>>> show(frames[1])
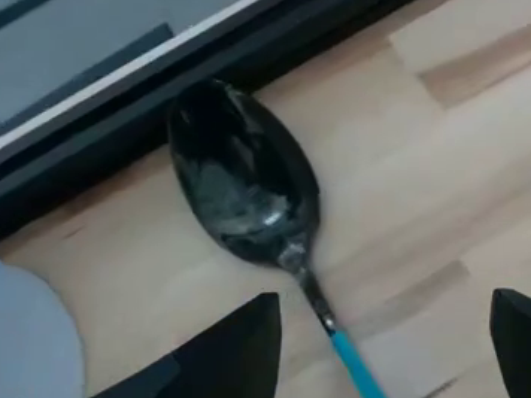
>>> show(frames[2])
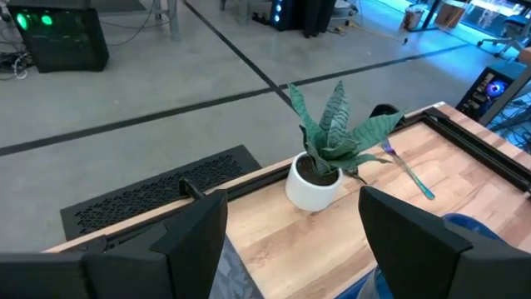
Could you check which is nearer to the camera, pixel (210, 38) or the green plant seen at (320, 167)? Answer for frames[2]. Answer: Pixel (210, 38) and the green plant seen at (320, 167) differ in depth, and the closer of them is the green plant seen at (320, 167).
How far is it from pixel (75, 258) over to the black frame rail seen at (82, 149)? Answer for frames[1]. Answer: Straight-line distance, pixel (75, 258) to the black frame rail seen at (82, 149): 40 mm.
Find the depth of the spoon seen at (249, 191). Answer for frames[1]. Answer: In camera coordinates, the spoon seen at (249, 191) has a depth of 160 mm.
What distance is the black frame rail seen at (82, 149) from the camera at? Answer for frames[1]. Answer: The range from the camera to the black frame rail seen at (82, 149) is 192 mm.
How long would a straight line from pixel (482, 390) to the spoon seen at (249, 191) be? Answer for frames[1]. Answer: The real-world distance between pixel (482, 390) and the spoon seen at (249, 191) is approximately 94 mm.
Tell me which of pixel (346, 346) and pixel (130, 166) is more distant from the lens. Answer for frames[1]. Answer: Given pixel (346, 346) and pixel (130, 166), the farther one from the lens is pixel (130, 166).
